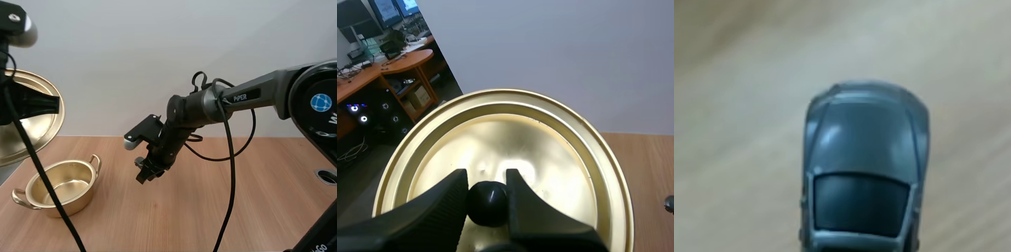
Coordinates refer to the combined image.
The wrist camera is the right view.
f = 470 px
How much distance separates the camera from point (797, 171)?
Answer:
Around 18.5 cm.
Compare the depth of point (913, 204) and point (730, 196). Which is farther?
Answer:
Point (730, 196) is farther.
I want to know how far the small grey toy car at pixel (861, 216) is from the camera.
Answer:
About 9.4 cm from the camera.
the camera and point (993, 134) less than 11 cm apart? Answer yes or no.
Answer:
No
